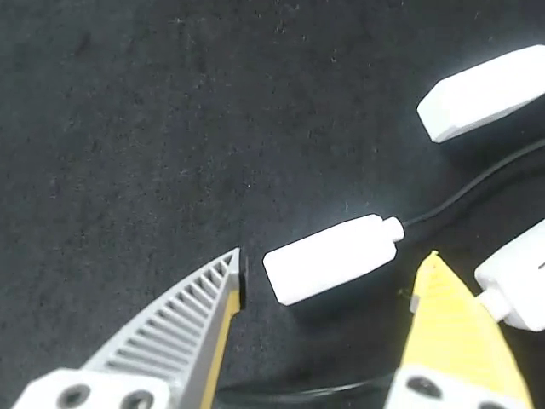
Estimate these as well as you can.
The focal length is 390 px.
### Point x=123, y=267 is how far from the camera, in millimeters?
It's 177mm away.

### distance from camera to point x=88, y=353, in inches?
That's 6.7in.

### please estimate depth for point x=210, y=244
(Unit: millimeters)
About 176mm from the camera.

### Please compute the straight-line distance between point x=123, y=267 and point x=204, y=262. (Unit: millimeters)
It comes to 38mm.

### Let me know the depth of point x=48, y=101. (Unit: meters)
It's 0.198m away.

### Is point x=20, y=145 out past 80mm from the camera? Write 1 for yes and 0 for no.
1

